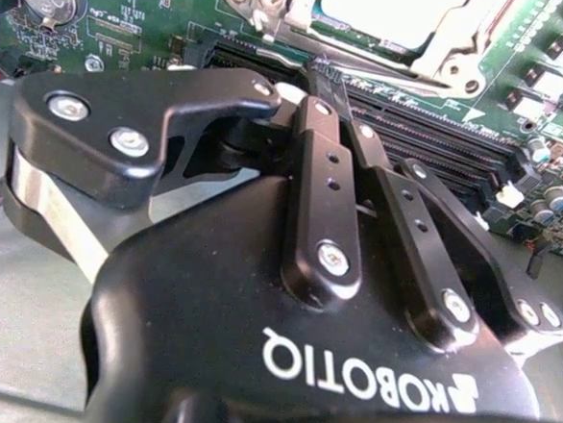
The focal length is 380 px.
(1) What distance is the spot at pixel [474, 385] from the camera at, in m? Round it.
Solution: About 0.06 m.
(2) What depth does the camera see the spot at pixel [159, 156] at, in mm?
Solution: About 70 mm.
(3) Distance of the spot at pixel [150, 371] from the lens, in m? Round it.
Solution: 0.05 m or so.
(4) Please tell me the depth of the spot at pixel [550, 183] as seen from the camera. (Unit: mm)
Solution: Approximately 174 mm.
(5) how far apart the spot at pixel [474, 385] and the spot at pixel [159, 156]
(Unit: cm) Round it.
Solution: They're about 7 cm apart.
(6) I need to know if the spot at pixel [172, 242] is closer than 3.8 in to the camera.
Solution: yes
